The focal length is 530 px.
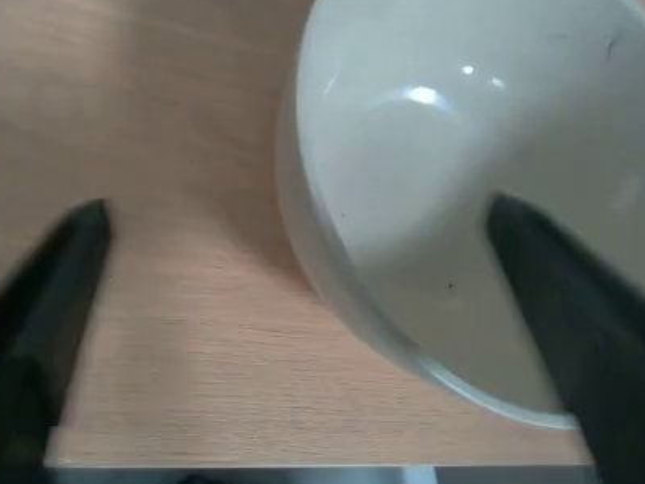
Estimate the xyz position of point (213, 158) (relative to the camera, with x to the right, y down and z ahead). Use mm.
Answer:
(-32, -25, 152)

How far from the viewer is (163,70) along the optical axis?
0.151m

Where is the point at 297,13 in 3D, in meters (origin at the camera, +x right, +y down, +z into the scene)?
(-0.009, -0.079, 0.180)

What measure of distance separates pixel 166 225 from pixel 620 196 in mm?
144

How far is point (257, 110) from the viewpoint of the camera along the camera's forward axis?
163 mm

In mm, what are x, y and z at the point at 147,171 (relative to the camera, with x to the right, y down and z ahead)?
(-49, -20, 141)

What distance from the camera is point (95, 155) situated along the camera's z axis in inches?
5.34

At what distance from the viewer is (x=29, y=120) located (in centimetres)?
13.0

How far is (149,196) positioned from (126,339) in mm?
40

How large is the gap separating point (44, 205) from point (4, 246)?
0.014 metres

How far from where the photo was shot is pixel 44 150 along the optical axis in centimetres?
13.0

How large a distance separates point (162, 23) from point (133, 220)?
0.209 ft

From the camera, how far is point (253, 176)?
0.157 metres

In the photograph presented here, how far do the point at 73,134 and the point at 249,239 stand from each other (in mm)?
56

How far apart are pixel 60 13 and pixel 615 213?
18.2cm

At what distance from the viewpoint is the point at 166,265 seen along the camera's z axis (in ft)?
0.456

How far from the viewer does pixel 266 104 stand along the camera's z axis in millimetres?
165

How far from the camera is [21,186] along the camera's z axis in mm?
125
